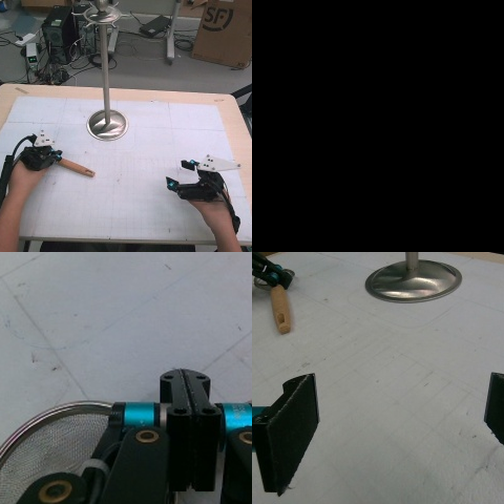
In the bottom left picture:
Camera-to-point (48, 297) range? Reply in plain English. Around 0.160 m.
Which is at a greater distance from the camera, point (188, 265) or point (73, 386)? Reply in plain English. Point (188, 265) is farther.
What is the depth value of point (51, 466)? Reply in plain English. Looks like 0.097 m.
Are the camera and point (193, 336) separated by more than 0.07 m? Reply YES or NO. YES
